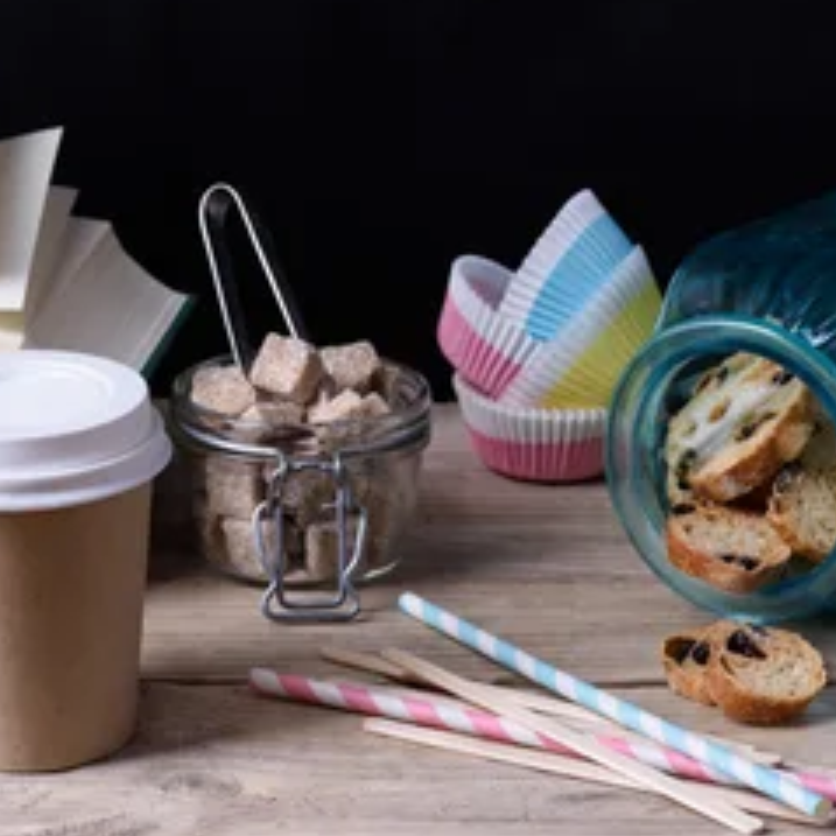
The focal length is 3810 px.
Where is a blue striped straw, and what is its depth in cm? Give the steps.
Position in the image: (620, 711)
Endpoints: (400, 599), (827, 813)
Size in pixels = √((827 − 400)² + (813 − 599)²) = 478 px
Real size ≈ 13.0 cm
Depth = focal length × real size ÷ size in pixels = 3810 × 13.0 ÷ 478 = 103.6 cm
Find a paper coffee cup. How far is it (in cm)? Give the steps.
Position in the image: (22, 550)
Endpoints: (15, 355), (36, 771)
Size in pixels = √((36 − 15)² + (771 − 355)²) = 417 px
Real size ≈ 11.4 cm
Depth = focal length × real size ÷ size in pixels = 3810 × 11.4 ÷ 417 = 104.2 cm
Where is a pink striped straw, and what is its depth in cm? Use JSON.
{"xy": [526, 732], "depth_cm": 106.0}
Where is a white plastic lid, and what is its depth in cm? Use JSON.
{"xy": [19, 431], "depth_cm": 103.9}
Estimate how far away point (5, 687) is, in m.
1.037
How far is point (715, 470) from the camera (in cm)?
114.6
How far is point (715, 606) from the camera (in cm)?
114.2
